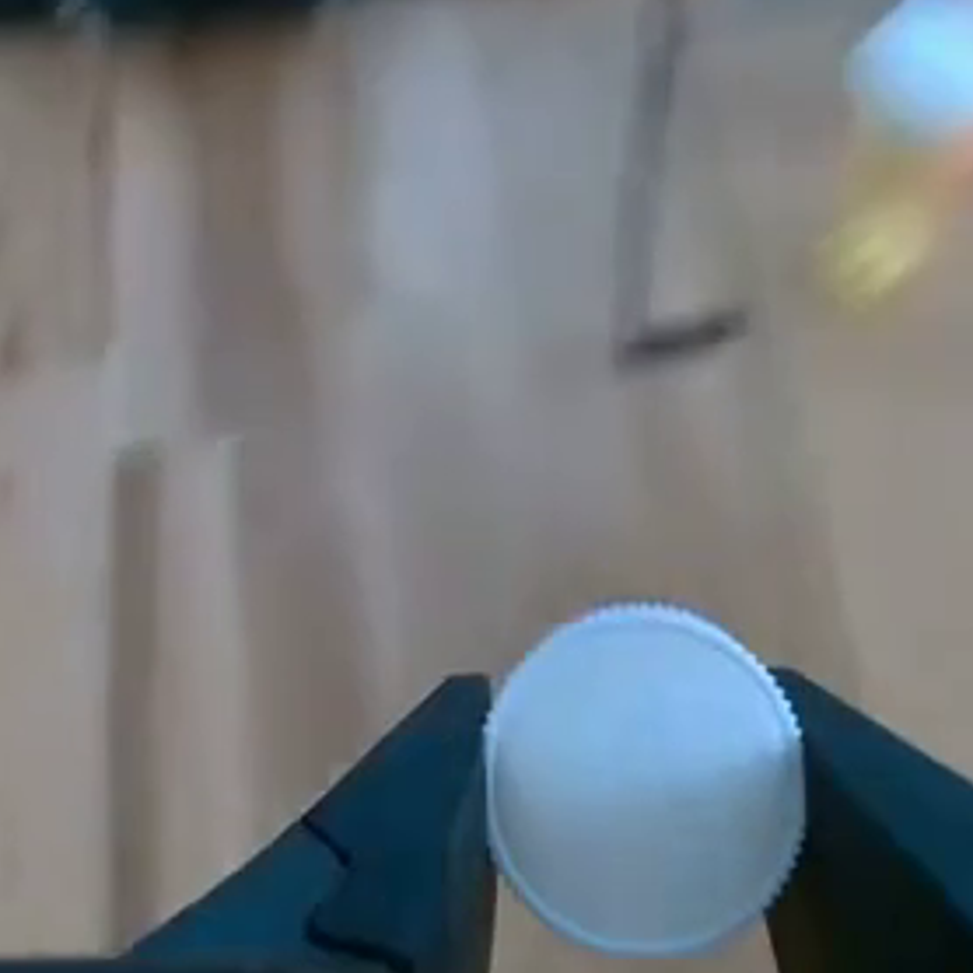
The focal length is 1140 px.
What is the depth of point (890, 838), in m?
0.07
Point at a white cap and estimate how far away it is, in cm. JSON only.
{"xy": [642, 740], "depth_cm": 9.1}
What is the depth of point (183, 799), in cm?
35.7
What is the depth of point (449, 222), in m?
0.44
